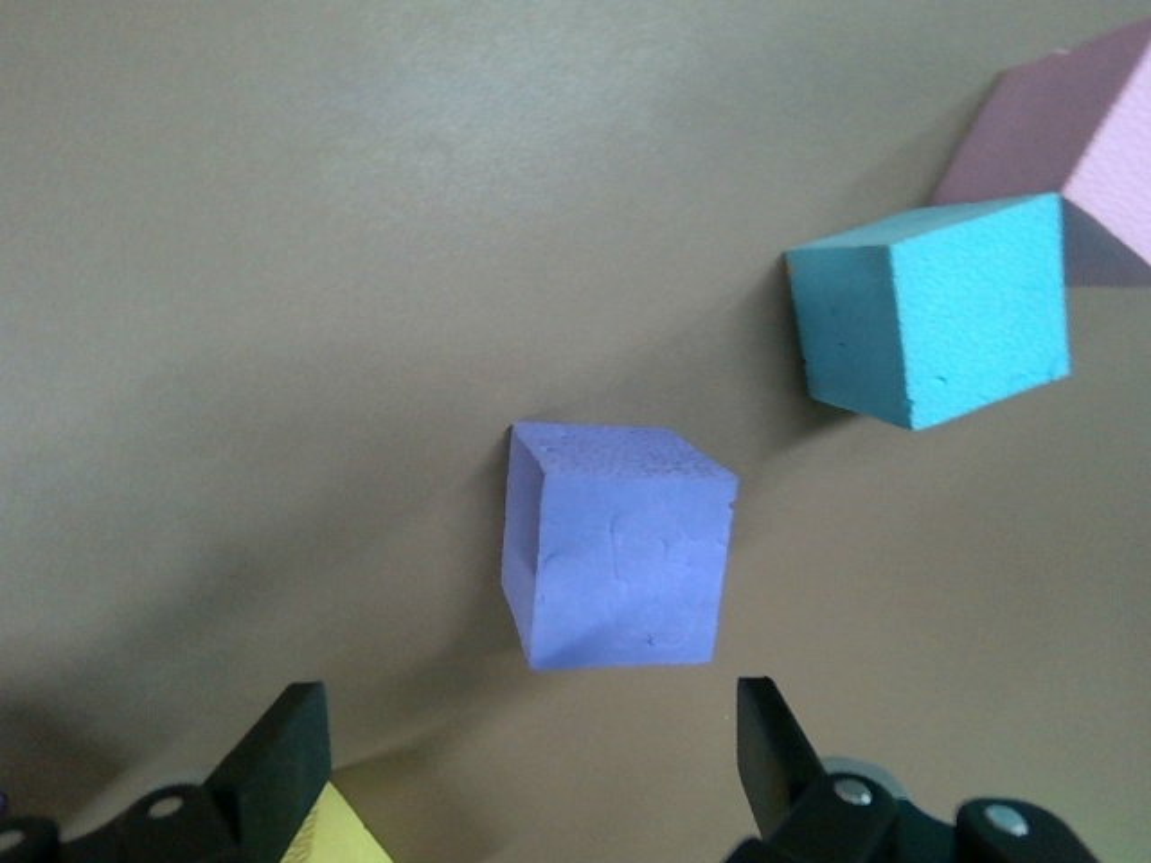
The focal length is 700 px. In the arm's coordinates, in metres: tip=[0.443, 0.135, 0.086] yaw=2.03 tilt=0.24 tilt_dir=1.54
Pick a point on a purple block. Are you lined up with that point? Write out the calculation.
Purple block: at (617, 529)
Spot straight below the gripper: (493, 549)
Offset right in the image ≈ 0.032 m
Offset up in the image ≈ 0.023 m
Image right, in the arm's axes = (cos(yaw), sin(yaw)) = (cos(2.03), sin(2.03)) = (-0.443, 0.896)
Image up, in the arm's axes = (-sin(yaw), cos(yaw)) = (-0.896, -0.443)
Move = offset right · image right + offset up · image up = 0.032 · (-0.443, 0.896) + 0.023 · (-0.896, -0.443) = (-0.035, 0.018) m
New position = tip + move = (0.443, 0.135) + (-0.035, 0.018) = (0.408, 0.153) m
Distance to move = √((-0.035)² + 0.018²) = 0.039 m
Lined up (within 0.02 m)? 0.039 ≥ 0.02, so no
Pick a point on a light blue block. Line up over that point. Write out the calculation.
Light blue block: at (928, 310)
Spot straight below the gripper: (493, 549)
Offset right in the image ≈ 0.128 m
Offset up in the image ≈ 0.084 m
Image right, in the arm's axes = (cos(yaw), sin(yaw)) = (cos(2.03), sin(2.03)) = (-0.443, 0.896)
Image up, in the arm's axes = (-sin(yaw), cos(yaw)) = (-0.896, -0.443)
Move = offset right · image right + offset up · image up = 0.128 · (-0.443, 0.896) + 0.084 · (-0.896, -0.443) = (-0.132, 0.077) m
New position = tip + move = (0.443, 0.135) + (-0.132, 0.077) = (0.311, 0.212) m
Distance to move = √((-0.132)² + 0.077²) = 0.153 m
Lined up already (within 0.02 m)? 0.153 ≥ 0.02, so no
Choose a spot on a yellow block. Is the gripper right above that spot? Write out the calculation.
Yellow block: at (333, 835)
Spot straight below the gripper: (493, 549)
Offset right in the image ≈ -0.061 m
Offset up in the image ≈ -0.094 m
Image right, in the arm's axes = (cos(yaw), sin(yaw)) = (cos(2.03), sin(2.03)) = (-0.443, 0.896)
Image up, in the arm's axes = (-sin(yaw), cos(yaw)) = (-0.896, -0.443)
Move = offset right · image right + offset up · image up = -0.061 · (-0.443, 0.896) + (-0.094) · (-0.896, -0.443) = (0.111, -0.013) m
New position = tip + move = (0.443, 0.135) + (0.111, -0.013) = (0.554, 0.122) m
Distance to move = √(0.111² + (-0.013)²) = 0.112 m
Lined up (within 0.02 m)? 0.112 ≥ 0.02, so no
